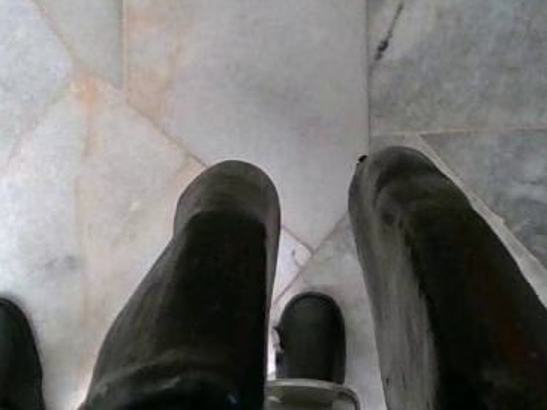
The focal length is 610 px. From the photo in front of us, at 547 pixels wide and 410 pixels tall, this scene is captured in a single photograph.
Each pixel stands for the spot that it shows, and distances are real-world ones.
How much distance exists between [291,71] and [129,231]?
23.7 centimetres

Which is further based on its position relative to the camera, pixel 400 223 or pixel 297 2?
pixel 297 2

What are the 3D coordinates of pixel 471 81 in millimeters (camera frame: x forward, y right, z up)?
(633, 204, 127)

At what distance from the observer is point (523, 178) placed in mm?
629

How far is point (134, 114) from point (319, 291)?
0.268 meters

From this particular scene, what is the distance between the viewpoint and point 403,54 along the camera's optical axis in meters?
0.636

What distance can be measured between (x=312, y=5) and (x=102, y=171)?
27.8cm

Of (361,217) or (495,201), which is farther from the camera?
(495,201)

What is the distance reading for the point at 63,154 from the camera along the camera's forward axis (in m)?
0.656

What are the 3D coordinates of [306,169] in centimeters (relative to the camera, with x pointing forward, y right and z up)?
(63.9, 3.4, 3.6)

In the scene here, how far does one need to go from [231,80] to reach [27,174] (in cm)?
23.7

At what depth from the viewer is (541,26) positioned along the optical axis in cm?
63.0

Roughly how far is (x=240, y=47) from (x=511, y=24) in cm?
28.0

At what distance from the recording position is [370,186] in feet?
0.310

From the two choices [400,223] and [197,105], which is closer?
[400,223]

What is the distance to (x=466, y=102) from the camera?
633mm

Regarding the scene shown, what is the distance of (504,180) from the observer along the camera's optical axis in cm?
63.0

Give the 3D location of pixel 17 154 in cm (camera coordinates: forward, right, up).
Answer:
(66.0, -27.0, 5.2)

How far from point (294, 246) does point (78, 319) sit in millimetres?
240

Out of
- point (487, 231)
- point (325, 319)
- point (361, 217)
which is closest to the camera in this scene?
point (487, 231)

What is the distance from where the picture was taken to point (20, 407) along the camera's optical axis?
0.627 metres

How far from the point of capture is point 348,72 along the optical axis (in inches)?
25.14

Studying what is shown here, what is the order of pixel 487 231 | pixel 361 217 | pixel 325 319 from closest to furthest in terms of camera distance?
1. pixel 487 231
2. pixel 361 217
3. pixel 325 319
